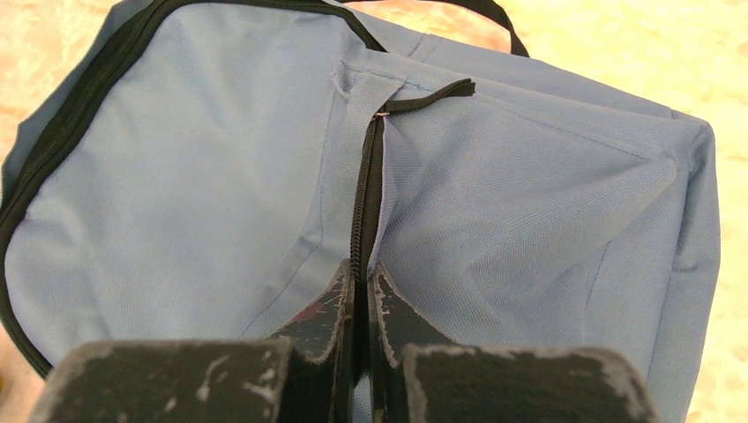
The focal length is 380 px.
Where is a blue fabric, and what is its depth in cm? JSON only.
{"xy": [546, 247], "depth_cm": 20.8}
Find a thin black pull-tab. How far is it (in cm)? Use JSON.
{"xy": [460, 88], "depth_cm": 22.6}
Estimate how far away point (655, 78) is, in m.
0.334
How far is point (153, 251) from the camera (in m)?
0.243
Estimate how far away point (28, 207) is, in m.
0.248
